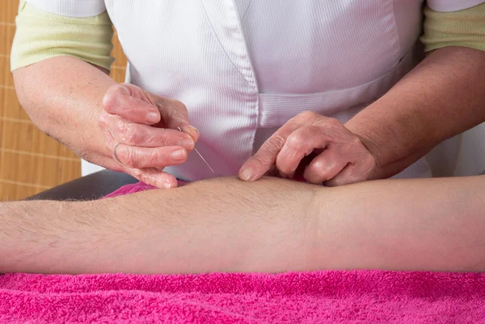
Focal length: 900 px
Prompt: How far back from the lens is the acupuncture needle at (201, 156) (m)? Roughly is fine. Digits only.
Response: 0.74

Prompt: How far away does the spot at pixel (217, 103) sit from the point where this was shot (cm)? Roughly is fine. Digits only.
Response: 73

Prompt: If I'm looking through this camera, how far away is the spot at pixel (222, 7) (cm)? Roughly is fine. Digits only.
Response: 69

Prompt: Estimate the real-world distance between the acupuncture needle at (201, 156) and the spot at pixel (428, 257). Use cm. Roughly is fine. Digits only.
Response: 24

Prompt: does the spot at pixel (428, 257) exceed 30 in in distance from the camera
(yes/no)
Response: no

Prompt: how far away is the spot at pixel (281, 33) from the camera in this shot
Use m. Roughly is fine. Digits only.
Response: 0.69

